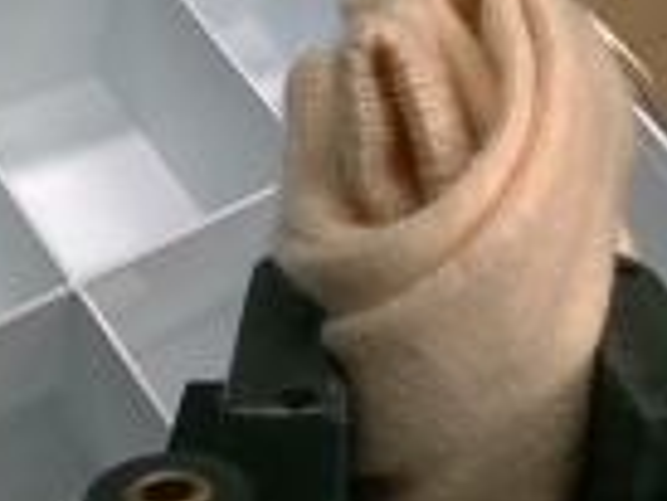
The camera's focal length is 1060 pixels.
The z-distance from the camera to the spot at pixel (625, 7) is 380 mm.
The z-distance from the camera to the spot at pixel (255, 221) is 227 mm.
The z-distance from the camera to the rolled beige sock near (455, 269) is 79 mm.
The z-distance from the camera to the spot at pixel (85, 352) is 205 mm.
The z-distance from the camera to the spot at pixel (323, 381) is 80 mm.
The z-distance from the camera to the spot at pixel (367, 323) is 82 mm.
